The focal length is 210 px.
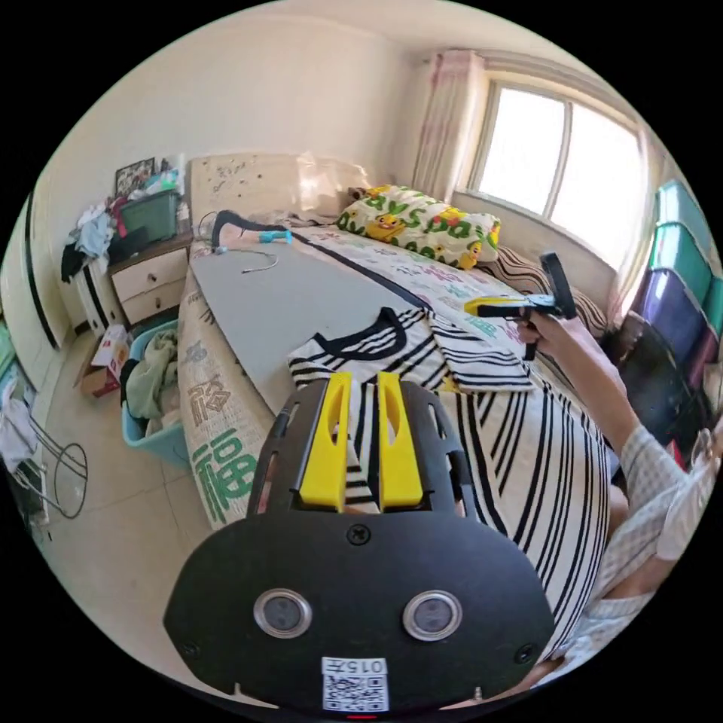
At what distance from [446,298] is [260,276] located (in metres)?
0.761

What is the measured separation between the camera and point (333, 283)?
0.730 m

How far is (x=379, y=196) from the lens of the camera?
4.900 feet

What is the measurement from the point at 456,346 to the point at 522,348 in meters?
0.367

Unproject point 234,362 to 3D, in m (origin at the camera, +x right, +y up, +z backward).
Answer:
(-0.277, 0.011, -0.401)

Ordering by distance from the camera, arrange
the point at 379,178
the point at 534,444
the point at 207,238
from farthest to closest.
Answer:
the point at 379,178, the point at 207,238, the point at 534,444

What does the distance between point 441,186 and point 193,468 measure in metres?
2.858

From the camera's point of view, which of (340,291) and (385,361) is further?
(340,291)

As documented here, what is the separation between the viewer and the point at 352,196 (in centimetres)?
195.1

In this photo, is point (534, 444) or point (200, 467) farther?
point (534, 444)

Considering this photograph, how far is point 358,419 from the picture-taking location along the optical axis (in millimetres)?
327

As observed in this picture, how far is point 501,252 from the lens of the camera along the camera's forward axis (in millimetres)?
1488

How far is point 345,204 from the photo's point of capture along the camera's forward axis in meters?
2.078

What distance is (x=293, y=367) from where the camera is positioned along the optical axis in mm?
352

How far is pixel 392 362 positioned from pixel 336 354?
0.401ft

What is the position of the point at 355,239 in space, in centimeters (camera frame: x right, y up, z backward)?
(-6.5, 99.2, -144.9)

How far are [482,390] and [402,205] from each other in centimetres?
173.7

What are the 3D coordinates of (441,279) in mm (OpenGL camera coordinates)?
(407, 462, -1008)

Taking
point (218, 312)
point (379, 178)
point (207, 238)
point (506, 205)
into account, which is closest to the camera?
point (218, 312)

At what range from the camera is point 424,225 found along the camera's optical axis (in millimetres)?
1393

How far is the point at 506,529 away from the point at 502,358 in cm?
46.1

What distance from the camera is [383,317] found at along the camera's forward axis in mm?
587

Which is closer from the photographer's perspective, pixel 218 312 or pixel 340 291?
pixel 218 312
